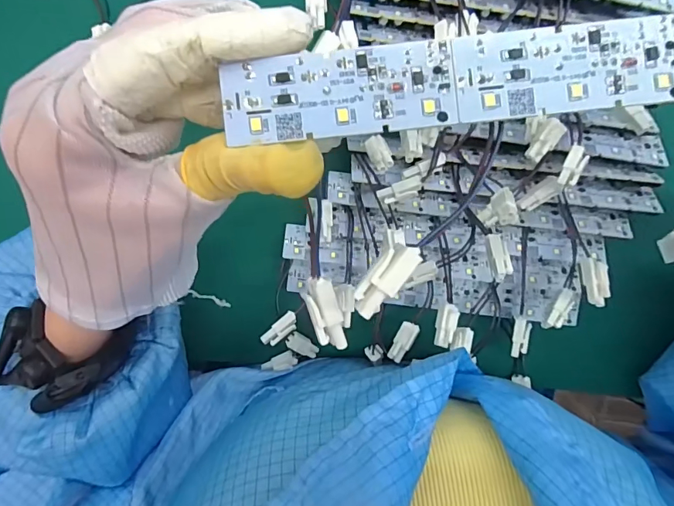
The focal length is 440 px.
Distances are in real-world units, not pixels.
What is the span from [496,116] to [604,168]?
207 mm

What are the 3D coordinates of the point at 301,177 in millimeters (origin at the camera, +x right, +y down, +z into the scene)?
(-9, -20, 111)

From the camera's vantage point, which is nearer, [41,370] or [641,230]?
[41,370]

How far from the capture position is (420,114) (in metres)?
0.122

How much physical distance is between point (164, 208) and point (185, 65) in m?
0.042

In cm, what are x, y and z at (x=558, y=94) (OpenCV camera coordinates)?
(6.0, -4.4, 12.6)

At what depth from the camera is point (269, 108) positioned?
0.117 meters

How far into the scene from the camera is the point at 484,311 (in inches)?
12.05

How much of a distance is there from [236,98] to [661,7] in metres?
0.269

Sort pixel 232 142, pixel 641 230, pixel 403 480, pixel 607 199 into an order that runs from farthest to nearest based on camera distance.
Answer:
pixel 641 230 > pixel 607 199 > pixel 403 480 > pixel 232 142

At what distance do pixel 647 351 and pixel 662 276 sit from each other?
0.054 m

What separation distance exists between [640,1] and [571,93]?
0.190 meters

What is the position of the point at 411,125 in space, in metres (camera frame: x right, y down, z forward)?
(0.020, -0.035, 0.122)

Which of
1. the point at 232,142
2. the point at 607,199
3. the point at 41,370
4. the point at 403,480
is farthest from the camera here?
the point at 607,199

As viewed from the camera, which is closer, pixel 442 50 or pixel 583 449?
pixel 442 50

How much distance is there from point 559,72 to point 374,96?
0.169ft

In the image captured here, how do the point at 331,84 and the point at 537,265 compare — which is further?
the point at 537,265

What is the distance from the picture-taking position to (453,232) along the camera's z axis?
0.294 m

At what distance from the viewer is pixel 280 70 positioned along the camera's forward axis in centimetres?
11.7

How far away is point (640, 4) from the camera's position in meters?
0.256

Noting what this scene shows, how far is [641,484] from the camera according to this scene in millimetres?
203

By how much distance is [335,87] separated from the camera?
0.391 ft

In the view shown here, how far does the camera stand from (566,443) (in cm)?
20.2
